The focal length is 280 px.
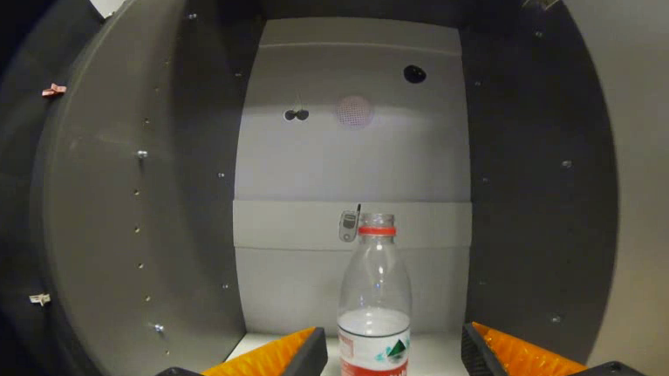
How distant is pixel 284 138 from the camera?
40.6cm

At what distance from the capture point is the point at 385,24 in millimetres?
424

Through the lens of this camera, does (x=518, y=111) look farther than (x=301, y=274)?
No

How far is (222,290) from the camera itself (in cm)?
33.4

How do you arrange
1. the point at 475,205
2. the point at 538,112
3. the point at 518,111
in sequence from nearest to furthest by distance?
1. the point at 538,112
2. the point at 518,111
3. the point at 475,205

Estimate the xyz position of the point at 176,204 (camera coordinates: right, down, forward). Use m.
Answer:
(-0.160, 0.017, 0.248)

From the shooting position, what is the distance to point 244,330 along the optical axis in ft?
1.229

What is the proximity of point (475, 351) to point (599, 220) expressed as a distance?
0.483ft

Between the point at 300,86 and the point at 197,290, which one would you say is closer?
the point at 197,290

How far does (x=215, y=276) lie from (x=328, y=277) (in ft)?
0.534

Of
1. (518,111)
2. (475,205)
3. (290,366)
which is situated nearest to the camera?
(290,366)

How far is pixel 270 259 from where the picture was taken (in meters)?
0.389

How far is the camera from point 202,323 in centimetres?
26.1

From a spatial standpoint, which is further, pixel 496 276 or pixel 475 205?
pixel 475 205

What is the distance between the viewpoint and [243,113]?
1.346ft

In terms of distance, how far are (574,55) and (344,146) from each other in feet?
1.058

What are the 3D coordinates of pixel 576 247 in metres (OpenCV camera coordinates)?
(0.193, 0.055, 0.157)

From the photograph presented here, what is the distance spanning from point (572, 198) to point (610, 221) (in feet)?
0.165

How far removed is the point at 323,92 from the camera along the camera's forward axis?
0.412 m

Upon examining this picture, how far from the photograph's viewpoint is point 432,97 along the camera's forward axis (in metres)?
0.410

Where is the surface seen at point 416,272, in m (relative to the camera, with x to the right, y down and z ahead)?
(0.118, 0.143, 0.383)

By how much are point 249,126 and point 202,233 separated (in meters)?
0.198

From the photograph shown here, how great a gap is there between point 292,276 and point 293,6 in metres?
0.500
